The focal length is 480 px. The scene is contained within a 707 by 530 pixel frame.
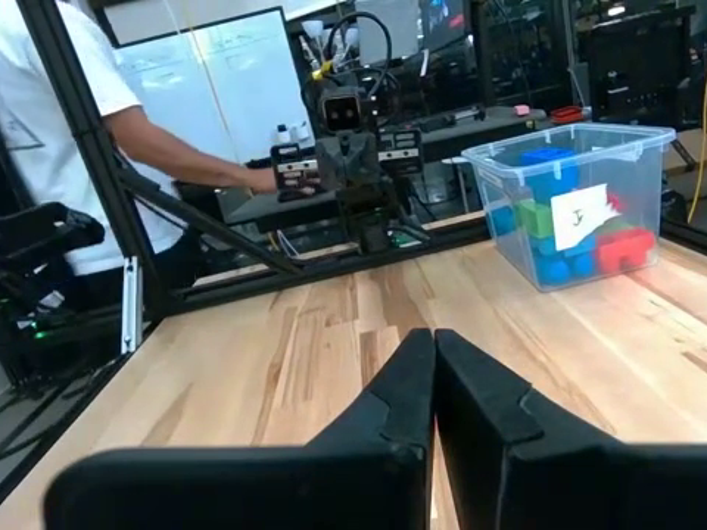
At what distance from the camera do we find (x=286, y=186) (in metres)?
0.612

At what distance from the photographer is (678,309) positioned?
427 mm

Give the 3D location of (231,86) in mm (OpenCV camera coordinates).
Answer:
(-799, -1191, 3253)

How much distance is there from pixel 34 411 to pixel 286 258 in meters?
2.355

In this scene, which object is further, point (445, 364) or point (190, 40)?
point (190, 40)

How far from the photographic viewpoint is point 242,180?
1073 millimetres

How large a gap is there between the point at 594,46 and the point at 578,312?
6.781 ft

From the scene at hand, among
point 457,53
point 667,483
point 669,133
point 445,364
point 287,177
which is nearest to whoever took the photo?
point 667,483

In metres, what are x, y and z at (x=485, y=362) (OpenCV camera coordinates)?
(0.024, 0.018, 0.084)

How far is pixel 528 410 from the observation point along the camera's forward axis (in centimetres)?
6.6

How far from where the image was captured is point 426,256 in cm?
75.4

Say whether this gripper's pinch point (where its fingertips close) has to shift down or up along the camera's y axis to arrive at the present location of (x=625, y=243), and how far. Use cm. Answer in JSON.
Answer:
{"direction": "up", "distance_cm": 4.3}

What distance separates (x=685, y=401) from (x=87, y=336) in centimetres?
77.6

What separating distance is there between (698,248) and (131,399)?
67.8 centimetres

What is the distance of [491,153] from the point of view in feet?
2.288

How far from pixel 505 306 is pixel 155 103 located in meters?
3.321

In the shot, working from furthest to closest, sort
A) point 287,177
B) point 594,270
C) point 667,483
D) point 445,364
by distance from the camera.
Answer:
point 287,177, point 594,270, point 445,364, point 667,483

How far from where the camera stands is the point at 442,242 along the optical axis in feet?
2.516

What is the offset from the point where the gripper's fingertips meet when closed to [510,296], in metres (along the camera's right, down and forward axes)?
(0.164, 0.018, 0.437)

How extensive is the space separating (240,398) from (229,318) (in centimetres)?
24.7

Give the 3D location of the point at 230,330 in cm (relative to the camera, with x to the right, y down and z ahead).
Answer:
(-16.6, 9.0, 66.9)

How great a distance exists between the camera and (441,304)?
1.892 ft

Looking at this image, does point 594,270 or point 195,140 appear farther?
point 195,140

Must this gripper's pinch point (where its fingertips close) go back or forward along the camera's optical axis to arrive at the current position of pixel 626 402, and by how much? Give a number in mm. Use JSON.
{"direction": "forward", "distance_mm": 226}

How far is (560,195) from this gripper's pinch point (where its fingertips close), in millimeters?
436

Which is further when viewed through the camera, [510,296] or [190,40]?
[190,40]

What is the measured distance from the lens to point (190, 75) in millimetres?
3234
